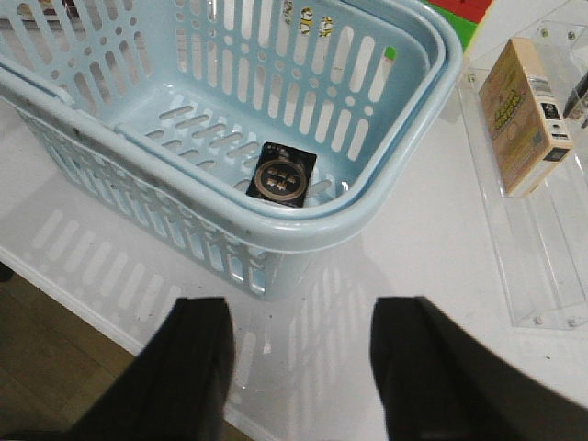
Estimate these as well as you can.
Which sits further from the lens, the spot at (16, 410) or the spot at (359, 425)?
The spot at (16, 410) is the farther one.

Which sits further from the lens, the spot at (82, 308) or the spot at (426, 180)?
The spot at (426, 180) is the farther one.

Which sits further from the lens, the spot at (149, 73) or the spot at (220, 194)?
The spot at (149, 73) is the farther one.

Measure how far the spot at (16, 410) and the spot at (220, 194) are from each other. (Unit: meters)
Approximately 1.099 meters.

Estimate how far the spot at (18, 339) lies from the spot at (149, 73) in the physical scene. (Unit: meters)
About 0.930 meters apart.

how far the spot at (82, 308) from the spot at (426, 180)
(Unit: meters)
Best guess: 0.356 meters.

